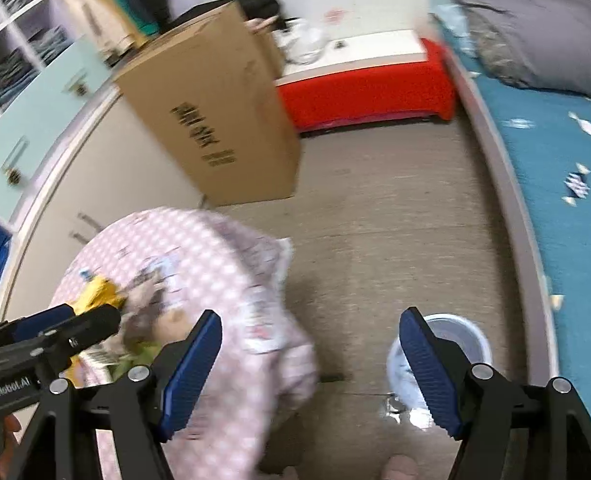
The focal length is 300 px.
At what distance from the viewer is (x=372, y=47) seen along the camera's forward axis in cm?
114.1

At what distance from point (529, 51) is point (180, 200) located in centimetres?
150.5

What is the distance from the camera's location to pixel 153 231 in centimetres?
46.4

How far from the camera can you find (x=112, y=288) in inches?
14.05

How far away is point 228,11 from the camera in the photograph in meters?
0.82

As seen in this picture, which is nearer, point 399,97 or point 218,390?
point 218,390

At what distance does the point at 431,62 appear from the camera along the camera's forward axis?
1.03 metres

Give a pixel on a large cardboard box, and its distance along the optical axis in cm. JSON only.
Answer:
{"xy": [212, 115], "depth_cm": 100.5}

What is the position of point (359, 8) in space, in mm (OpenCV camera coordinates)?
(295, -1138, 1126)

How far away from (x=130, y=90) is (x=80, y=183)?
1.270 feet

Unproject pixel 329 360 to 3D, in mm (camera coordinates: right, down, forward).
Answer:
(111, 405, 945)

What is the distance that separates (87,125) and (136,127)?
8.64 inches

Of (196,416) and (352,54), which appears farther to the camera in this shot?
(352,54)

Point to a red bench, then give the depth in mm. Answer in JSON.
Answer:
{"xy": [368, 91], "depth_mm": 1193}

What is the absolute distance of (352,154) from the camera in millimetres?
1378

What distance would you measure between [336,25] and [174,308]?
150.4 centimetres

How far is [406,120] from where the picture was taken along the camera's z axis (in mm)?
1372

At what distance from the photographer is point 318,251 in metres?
1.18
